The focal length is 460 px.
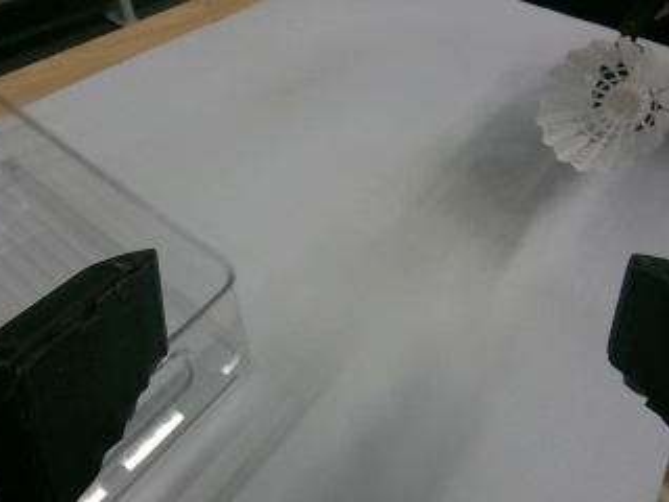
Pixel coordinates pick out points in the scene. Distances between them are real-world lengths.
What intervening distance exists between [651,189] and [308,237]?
266mm

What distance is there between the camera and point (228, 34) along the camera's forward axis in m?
0.46

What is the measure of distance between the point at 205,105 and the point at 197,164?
7.5 centimetres

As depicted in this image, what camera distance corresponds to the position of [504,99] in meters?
0.41

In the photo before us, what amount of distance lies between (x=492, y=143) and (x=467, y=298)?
159 millimetres

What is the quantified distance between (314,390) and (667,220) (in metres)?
0.28

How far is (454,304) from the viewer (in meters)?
0.27

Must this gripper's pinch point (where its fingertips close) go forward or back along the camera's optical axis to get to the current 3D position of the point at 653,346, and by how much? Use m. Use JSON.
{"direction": "back", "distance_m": 0.037}

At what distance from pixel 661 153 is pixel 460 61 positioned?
0.649 ft

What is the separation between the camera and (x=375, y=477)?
208mm

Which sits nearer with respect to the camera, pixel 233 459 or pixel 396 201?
pixel 233 459

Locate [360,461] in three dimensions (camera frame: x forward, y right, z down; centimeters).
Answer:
(21.2, 1.2, 9.9)

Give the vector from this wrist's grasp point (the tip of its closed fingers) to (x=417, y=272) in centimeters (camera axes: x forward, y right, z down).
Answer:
(17.0, 3.9, 0.6)

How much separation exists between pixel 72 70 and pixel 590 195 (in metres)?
0.48

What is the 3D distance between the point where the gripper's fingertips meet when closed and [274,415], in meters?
0.14

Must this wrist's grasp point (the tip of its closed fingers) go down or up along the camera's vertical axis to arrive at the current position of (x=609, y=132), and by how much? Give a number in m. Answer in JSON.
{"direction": "up", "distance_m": 0.074}

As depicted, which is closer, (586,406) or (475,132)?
(586,406)

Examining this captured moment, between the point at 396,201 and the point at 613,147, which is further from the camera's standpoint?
the point at 396,201

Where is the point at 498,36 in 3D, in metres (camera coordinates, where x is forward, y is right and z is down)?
(0.482, 0.177, -0.231)

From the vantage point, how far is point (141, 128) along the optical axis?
14.29 inches

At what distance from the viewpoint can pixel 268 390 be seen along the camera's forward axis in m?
0.23

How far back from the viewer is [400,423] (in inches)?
8.82

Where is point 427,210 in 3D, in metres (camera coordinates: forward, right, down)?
(0.318, 0.066, -0.029)

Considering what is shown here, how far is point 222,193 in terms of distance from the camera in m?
0.32

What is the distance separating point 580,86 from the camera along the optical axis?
24.1 cm

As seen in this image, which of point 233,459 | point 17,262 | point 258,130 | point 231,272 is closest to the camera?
point 231,272

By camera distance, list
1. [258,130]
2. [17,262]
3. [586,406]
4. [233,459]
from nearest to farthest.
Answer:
[233,459], [586,406], [17,262], [258,130]
